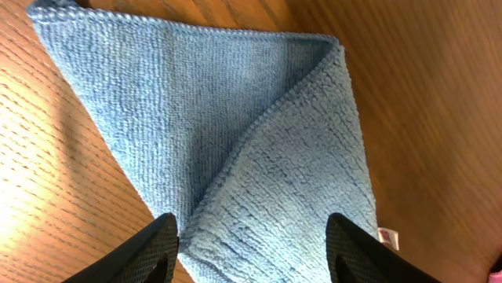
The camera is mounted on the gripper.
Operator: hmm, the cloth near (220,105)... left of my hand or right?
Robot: Left.
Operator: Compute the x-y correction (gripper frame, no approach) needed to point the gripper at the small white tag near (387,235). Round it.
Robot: Right 12 centimetres, down 9 centimetres.
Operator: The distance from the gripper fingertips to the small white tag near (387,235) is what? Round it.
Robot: 18 centimetres.
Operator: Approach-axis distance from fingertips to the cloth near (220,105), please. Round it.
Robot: 6 centimetres.
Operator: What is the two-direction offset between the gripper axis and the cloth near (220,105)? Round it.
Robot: Left 1 centimetre, up 3 centimetres.
